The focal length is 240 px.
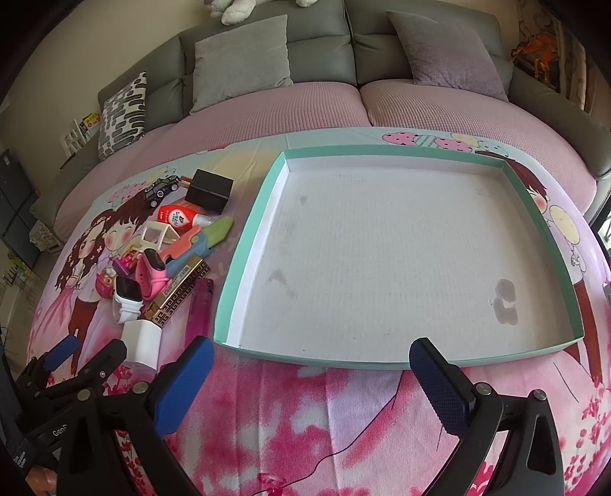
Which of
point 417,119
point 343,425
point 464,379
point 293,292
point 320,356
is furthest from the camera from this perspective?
point 417,119

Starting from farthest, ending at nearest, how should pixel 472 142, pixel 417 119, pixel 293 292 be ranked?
pixel 417 119
pixel 472 142
pixel 293 292

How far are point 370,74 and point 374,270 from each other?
2.977 ft

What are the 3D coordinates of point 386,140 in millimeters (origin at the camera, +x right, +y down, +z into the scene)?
(114, -193, 299)

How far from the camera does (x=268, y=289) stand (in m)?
0.190

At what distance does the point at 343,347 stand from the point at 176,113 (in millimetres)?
1234

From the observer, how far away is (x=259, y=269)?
203 millimetres

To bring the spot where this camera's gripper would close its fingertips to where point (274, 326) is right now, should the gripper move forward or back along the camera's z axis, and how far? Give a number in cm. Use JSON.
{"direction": "forward", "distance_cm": 4.3}

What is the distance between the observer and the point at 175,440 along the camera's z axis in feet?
0.410

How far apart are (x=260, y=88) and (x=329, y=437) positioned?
2.988 ft

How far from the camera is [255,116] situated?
1.547ft

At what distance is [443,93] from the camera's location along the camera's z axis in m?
0.449

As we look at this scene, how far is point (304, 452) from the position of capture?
116 mm

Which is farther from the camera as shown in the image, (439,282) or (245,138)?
(245,138)

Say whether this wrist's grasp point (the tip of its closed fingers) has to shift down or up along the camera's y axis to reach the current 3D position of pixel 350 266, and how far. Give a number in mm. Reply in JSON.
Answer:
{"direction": "up", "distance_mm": 39}

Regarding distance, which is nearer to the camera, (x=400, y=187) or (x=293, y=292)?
(x=293, y=292)

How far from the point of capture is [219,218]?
0.856ft

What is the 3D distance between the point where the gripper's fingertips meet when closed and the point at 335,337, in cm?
3.6

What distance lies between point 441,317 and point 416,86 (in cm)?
72.7

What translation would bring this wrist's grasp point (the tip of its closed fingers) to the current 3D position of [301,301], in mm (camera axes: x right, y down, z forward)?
(-7, -12, 50)

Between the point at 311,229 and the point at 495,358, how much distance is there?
0.188 m

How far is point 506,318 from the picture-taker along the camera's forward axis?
0.444 ft

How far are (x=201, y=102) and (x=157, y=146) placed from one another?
0.265 metres

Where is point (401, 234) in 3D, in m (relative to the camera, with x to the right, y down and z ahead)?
(0.081, -0.031, 0.197)

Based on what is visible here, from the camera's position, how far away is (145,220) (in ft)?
0.958

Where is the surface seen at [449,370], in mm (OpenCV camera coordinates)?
(54, 39, 73)
